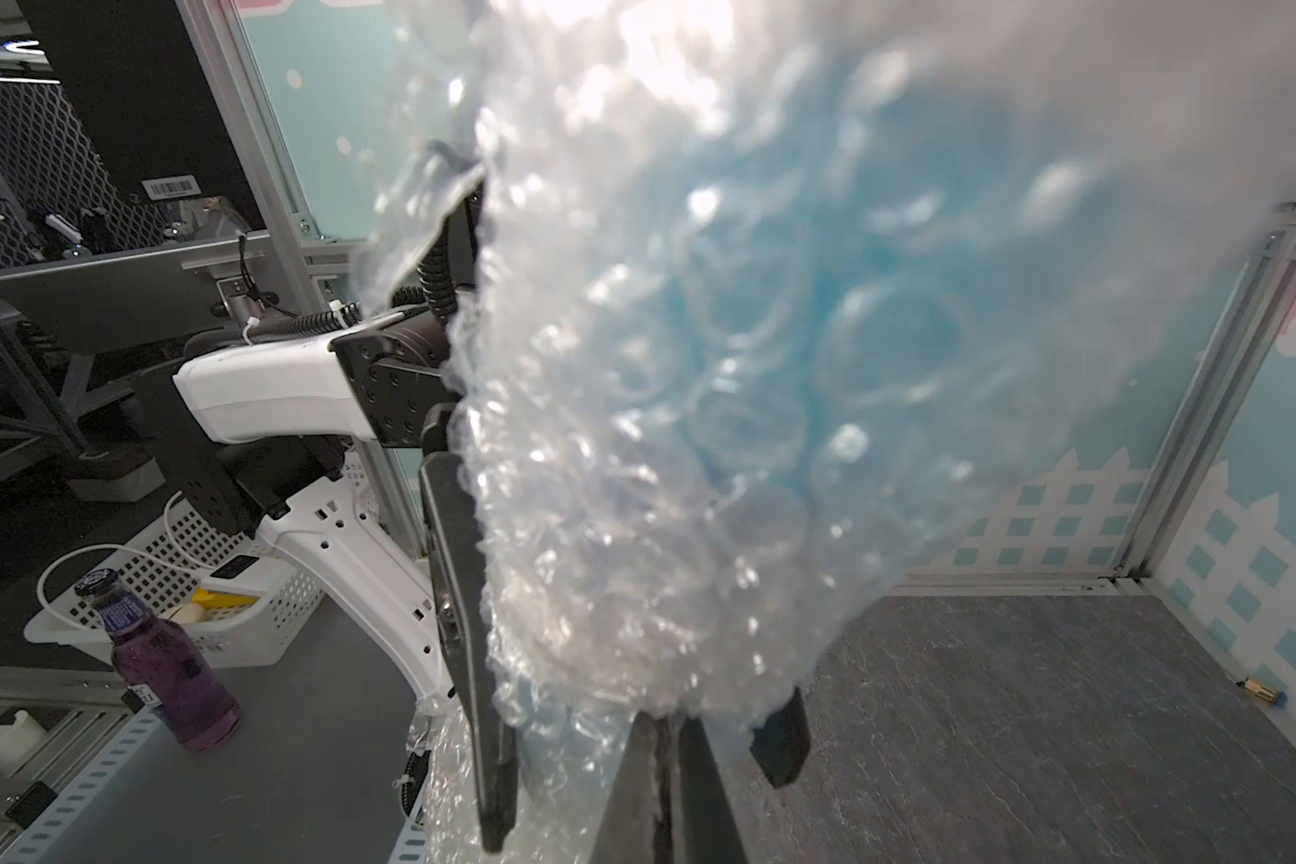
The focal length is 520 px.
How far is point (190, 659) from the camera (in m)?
0.532
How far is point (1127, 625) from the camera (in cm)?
61.0
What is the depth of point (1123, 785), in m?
0.473
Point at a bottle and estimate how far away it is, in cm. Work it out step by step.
Position in the image: (156, 655)
Endpoints: (85, 576), (226, 738)
Size in pixels = sqrt((226 - 85)^2 + (738 - 576)^2) = 215 px
Real size: about 21.6 cm
Depth = focal length * real size / size in pixels = 520 * 21.6 / 215 = 52.2 cm
